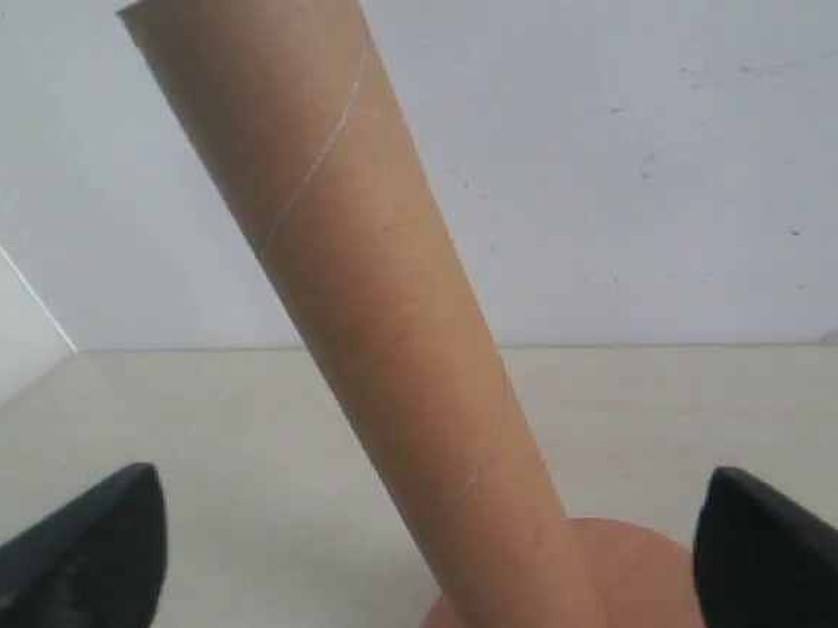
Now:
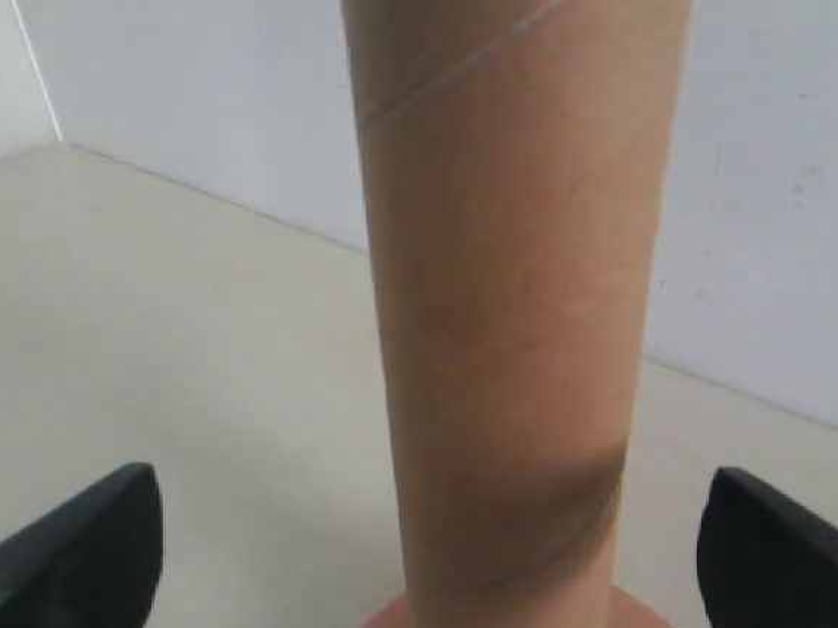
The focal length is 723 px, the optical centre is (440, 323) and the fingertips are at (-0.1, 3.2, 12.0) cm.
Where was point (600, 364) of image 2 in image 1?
[446, 336]
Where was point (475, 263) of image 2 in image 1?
[341, 305]
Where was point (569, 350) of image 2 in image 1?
[420, 335]
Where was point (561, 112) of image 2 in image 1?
[347, 212]
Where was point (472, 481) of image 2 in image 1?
[405, 437]
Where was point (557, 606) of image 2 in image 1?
[502, 507]
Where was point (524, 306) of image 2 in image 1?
[379, 319]
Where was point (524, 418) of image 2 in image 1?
[414, 384]
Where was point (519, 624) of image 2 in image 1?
[483, 529]
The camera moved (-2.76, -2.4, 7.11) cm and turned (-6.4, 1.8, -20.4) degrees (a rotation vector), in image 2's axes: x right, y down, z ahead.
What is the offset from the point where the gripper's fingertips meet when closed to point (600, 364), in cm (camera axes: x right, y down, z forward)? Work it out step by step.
Same point in image 1: (446, 336)
Lens distortion: small
Without the rotation = (446, 336) rotated by (6.4, -1.8, 20.4) degrees = (433, 254)
Shift in x = 433 − 600 = -167 px
Pixels from centre = 433 − 440 = -7 px
Depth = (focal length × move right − pixels from centre × move ahead) ÷ shift = (723 × (-2.76) − (-7) × 7.11) ÷ (-167) = (-1995.48 − (-49.77)) ÷ (-167) = -1945.71 ÷ (-167) = 11.7 cm
Right of the camera = (x − centre x) × depth ÷ focal length = (600 − 440) × 11.7 ÷ 723 = 2.6 cm
Down from the camera = (y − centre y) × depth ÷ focal length = (364 − 323) × 11.7 ÷ 723 = 0.7 cm
Offset = (right, down, depth) − fingertips = (2.6, 0.7, 11.7) − (-0.1, 3.2, 12.0) = (2.7, -2.5, -0.3) cm
If I closed now, would that point be between the fingertips? no
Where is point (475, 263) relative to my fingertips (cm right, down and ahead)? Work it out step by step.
Same point in image 1: (341, 305)
Lens distortion: small
Without the rotation = (341, 305) rotated by (6.4, -1.8, 20.4) degrees = (344, 187)
Shift in x = 344 − 475 = -131 px
Pixels from centre = 344 − 440 = -96 px
Depth = (focal length × move right − pixels from centre × move ahead) ÷ shift = (723 × (-2.76) − (-96) × 7.11) ÷ (-131) = (-1995.48 − (-682.56)) ÷ (-131) = -1312.92 ÷ (-131) = 10.0 cm
Right of the camera = (x − centre x) × depth ÷ focal length = (475 − 440) × 10.0 ÷ 723 = 0.5 cm
Down from the camera = (y − centre y) × depth ÷ focal length = (263 − 323) × 10.0 ÷ 723 = -0.8 cm
Offset = (right, down, depth) − fingertips = (0.5, -0.8, 10.0) − (-0.1, 3.2, 12.0) = (0.6, -4.0, -2.0) cm
If I closed now, would that point be between the fingertips? no
